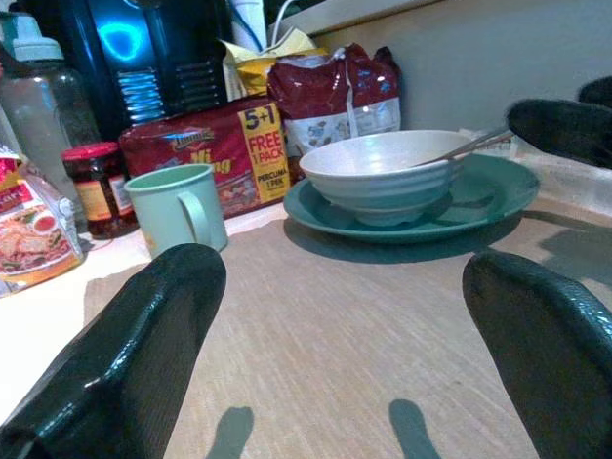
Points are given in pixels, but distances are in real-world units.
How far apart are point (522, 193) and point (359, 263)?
15.6 centimetres

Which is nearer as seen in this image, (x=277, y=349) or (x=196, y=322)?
(x=196, y=322)

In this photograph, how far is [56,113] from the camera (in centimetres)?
46.7

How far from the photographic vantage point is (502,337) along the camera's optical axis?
0.09 metres

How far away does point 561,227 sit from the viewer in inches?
12.69

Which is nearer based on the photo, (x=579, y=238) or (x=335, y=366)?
(x=335, y=366)

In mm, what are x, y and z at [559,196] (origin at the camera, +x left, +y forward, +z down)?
(-236, 364, -30)

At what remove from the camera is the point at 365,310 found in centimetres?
26.0

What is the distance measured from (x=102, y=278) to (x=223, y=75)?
0.38 metres

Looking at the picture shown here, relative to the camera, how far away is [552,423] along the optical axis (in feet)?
0.24

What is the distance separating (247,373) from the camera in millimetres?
222

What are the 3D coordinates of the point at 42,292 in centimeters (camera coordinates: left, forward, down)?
(24.2, 36.5, 5.8)

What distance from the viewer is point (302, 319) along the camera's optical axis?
0.858 ft

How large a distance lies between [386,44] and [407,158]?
8.02 inches

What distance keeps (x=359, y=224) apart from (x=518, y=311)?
30.0 centimetres

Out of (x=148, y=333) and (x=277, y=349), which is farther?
(x=277, y=349)

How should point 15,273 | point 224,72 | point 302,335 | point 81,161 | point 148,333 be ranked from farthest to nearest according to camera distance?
point 224,72, point 81,161, point 15,273, point 302,335, point 148,333

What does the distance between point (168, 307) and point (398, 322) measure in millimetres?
194

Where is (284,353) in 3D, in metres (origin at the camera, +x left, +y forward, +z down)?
(0.013, 0.233, 0.073)

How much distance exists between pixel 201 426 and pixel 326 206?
26.6cm

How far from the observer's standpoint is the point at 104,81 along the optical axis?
1.813 ft

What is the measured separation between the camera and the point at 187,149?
0.43 metres

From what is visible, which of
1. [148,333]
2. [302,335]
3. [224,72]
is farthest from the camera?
[224,72]
